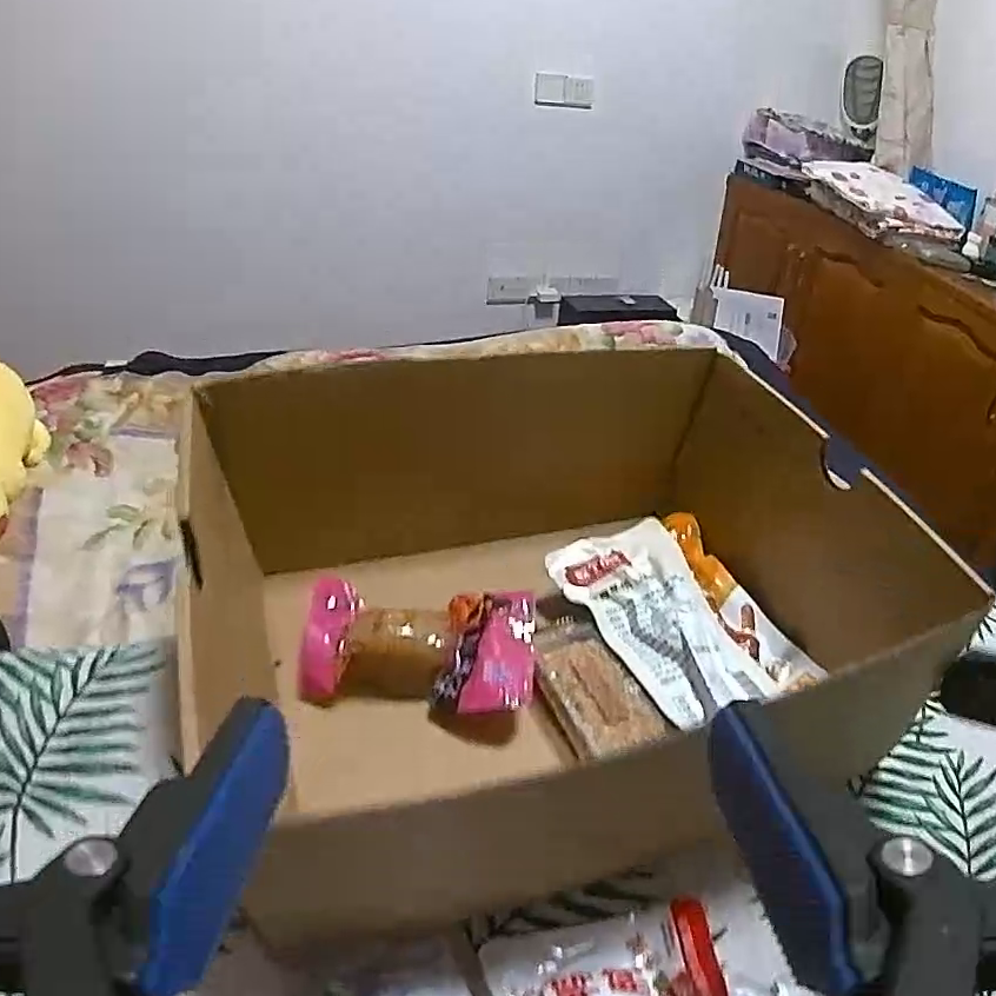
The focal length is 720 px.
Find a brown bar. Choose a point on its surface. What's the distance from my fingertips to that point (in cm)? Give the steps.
Where the fingertips would meet: pixel (500, 706), depth ≈ 13.1 cm
Brown bar: pixel (603, 694), depth ≈ 34.1 cm
Ahead = object depth − fingertip depth = 34.1 − 13.1 = 21.0 cm
Right of the fingertips ≈ 5.0 cm
Down from the fingertips ≈ 5.0 cm
Total distance = √(ahead² + right² + down²) = √(21.0² + 5.0² + 5.0²) = 22.2 cm
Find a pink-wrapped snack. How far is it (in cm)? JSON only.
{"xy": [409, 646], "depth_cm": 33.9}
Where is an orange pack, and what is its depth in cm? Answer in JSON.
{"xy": [726, 605], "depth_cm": 38.8}
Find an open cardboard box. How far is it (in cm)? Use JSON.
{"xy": [885, 564], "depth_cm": 31.4}
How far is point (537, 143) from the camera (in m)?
1.839
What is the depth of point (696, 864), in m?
0.288
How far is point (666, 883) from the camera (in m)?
0.279
